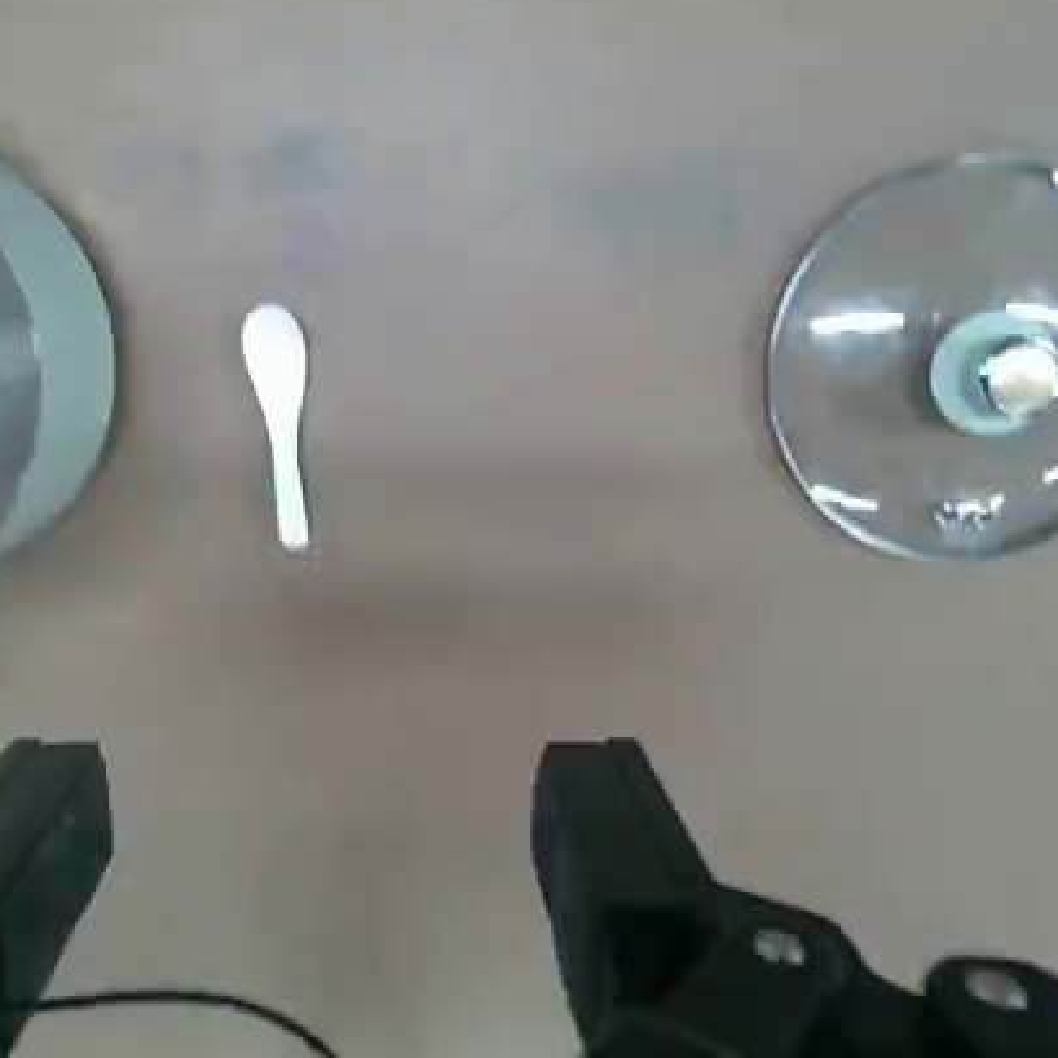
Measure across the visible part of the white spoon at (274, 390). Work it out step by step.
Physical size: about 13.8 cm
Endpoints: (273, 303), (276, 531)
Size in the image = sqrt((276 - 273)^2 + (531 - 303)^2) = 228 px
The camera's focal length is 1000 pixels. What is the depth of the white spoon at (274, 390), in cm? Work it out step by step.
Distance = focal length * physical size / size in the image = 1000 * 13.8 / 228 = 60.5 cm
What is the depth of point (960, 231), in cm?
56.6
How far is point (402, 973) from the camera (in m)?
0.66
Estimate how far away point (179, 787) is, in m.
0.64
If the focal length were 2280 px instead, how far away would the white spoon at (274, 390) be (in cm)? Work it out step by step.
Distance = focal length * physical size / size in the image = 2280 * 13.8 / 228 = 138.0 cm
